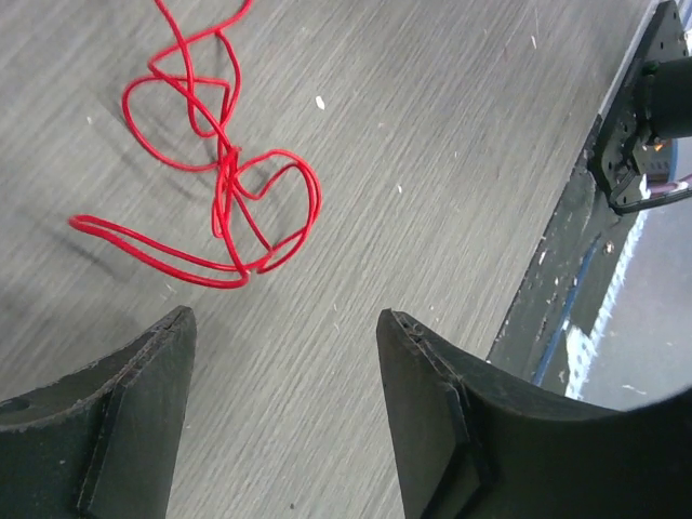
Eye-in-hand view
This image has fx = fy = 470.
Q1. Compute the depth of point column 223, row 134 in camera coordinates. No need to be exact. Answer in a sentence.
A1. The distance from the camera to point column 223, row 134 is 7 in.

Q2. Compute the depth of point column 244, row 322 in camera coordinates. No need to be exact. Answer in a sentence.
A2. The distance from the camera to point column 244, row 322 is 7 in.

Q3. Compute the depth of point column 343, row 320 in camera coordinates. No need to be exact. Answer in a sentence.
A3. The distance from the camera to point column 343, row 320 is 9 in.

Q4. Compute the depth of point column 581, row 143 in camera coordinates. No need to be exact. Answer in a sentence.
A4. The distance from the camera to point column 581, row 143 is 14 in.

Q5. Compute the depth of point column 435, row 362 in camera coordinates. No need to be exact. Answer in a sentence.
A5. The distance from the camera to point column 435, row 362 is 4 in.

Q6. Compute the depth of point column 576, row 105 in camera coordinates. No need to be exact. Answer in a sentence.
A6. The distance from the camera to point column 576, row 105 is 14 in.

